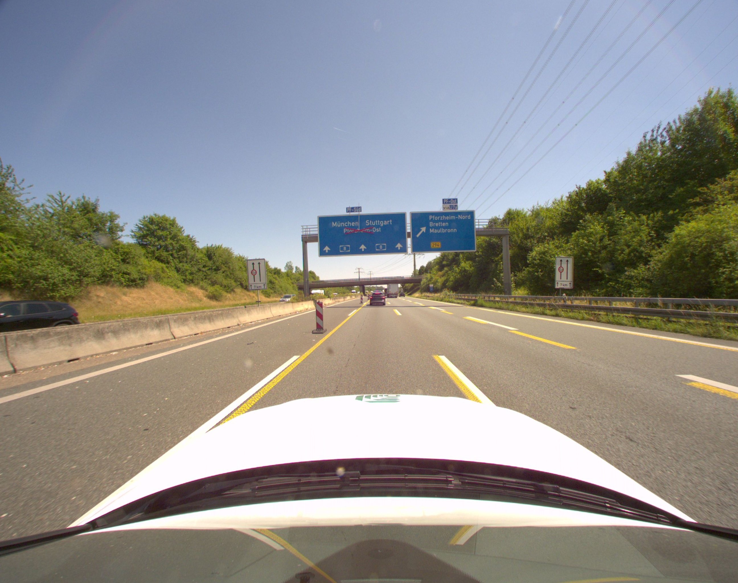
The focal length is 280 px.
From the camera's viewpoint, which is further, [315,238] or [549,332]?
[315,238]

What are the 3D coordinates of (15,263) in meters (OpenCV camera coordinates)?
(-30.97, -2.28, 23.84)

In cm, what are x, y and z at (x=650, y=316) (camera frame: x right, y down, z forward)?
(1149, 108, 1147)

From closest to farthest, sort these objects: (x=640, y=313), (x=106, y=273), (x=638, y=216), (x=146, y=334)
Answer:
1. (x=146, y=334)
2. (x=640, y=313)
3. (x=638, y=216)
4. (x=106, y=273)

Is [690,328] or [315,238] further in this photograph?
[315,238]

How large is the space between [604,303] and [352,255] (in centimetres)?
2067

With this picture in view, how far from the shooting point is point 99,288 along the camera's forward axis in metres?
33.4

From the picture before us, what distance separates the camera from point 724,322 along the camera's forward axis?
388 inches

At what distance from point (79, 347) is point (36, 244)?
111 feet

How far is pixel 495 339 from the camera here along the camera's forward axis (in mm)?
8748

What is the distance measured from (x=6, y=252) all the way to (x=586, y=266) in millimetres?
47626

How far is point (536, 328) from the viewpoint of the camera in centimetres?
1116

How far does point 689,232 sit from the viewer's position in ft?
43.0

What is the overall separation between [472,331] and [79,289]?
39.8 m

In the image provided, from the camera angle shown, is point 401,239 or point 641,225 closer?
point 641,225

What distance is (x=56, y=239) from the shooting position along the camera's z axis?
28.2 meters

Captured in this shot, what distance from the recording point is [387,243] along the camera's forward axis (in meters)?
28.7

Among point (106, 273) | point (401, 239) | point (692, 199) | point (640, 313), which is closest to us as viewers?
point (640, 313)

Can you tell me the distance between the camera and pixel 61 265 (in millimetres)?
29847

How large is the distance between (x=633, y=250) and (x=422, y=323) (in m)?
15.0

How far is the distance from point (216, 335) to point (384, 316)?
30.9 feet

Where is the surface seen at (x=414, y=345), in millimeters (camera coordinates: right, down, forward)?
(1154, 1544, 7802)

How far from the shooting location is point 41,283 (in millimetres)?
25866
